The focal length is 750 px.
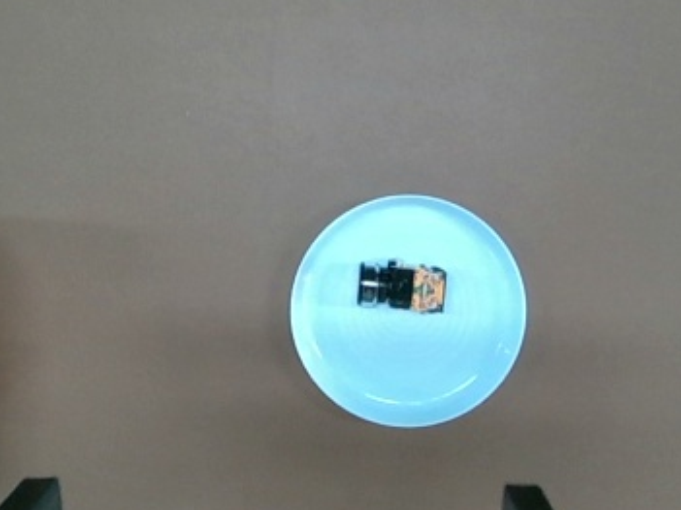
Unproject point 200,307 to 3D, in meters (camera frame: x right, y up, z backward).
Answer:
(-0.114, -0.043, -0.618)

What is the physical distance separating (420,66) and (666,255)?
0.817 feet

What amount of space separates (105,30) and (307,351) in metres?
0.31

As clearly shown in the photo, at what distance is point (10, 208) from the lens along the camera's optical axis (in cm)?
61.4

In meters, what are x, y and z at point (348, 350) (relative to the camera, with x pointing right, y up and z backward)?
(0.006, -0.077, -0.612)

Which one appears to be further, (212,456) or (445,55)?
(212,456)

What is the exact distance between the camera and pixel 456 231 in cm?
59.8

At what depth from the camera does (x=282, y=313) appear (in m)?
0.62

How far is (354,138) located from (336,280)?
11.4cm

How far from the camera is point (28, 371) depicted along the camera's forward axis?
0.63m

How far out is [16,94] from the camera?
60.4 cm

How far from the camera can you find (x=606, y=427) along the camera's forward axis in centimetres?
61.8

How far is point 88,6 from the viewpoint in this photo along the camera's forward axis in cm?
59.6

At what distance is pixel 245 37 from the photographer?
595 mm

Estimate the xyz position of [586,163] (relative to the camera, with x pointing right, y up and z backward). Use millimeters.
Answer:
(197, 73, -597)

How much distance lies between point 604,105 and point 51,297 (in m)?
0.47

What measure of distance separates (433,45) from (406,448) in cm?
32.8

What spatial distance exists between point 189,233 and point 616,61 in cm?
36.8

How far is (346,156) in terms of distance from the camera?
602 millimetres
